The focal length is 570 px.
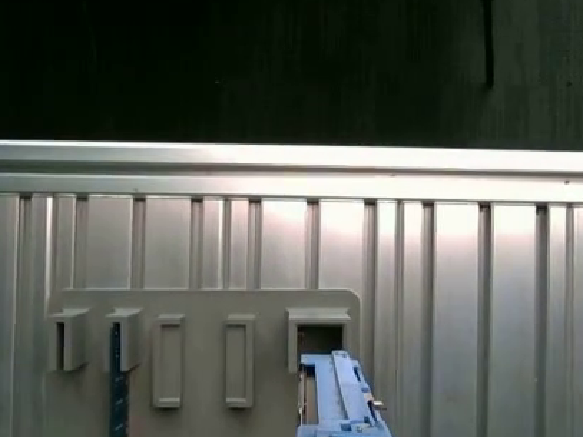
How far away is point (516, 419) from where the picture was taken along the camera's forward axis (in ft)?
1.234

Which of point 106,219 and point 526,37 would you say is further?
point 526,37

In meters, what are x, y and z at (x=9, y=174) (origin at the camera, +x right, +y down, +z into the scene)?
(-0.191, -0.030, 0.388)

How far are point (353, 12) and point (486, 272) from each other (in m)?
0.899

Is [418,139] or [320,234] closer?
[320,234]

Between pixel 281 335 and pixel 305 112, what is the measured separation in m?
0.829

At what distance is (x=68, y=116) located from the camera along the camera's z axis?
116.4 cm

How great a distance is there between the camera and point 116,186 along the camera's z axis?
387mm

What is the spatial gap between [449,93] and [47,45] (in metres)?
0.823

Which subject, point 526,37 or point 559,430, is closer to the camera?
point 559,430

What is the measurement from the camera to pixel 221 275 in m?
0.382

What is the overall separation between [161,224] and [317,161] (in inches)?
4.47

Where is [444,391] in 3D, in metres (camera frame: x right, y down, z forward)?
(0.104, 0.118, 0.378)

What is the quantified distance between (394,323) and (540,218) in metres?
0.125

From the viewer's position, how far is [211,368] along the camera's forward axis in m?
0.368

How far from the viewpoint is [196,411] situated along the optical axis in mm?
367

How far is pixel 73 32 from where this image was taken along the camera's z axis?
3.865 ft

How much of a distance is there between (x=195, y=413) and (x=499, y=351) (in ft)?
0.682

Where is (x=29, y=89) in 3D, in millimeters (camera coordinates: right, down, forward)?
(-534, -262, 1172)

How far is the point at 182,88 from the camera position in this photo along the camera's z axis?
1160 millimetres

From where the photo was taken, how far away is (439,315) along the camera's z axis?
38.1 cm
